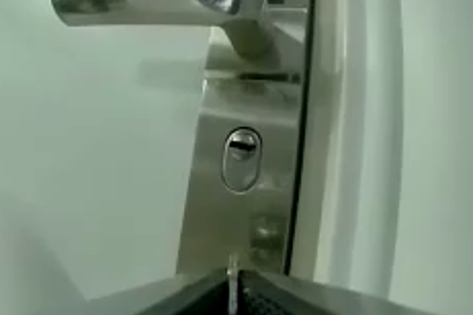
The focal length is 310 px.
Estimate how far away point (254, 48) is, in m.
0.187
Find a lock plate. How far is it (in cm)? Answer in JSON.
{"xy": [238, 217], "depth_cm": 18.1}
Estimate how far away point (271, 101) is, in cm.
19.1
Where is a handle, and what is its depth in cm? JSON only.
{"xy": [160, 1], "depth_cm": 15.7}
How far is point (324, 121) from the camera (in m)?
0.184
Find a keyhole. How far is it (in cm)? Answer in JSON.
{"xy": [242, 154], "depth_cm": 18.8}
